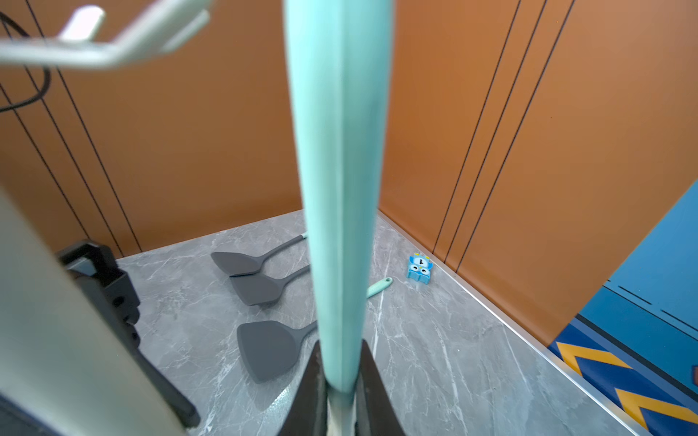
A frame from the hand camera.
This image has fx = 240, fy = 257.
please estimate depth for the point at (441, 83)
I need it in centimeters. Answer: Depth: 52.4 centimeters.
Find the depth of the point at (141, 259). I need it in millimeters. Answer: Roughly 531 millimeters from the viewpoint.
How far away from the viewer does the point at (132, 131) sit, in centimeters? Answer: Roughly 48.6 centimeters from the viewpoint.
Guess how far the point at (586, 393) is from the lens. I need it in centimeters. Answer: The camera is 38.6 centimeters from the point at (586, 393).
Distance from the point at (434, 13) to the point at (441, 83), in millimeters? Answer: Approximately 128 millimeters.
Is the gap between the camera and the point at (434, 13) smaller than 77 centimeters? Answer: Yes.
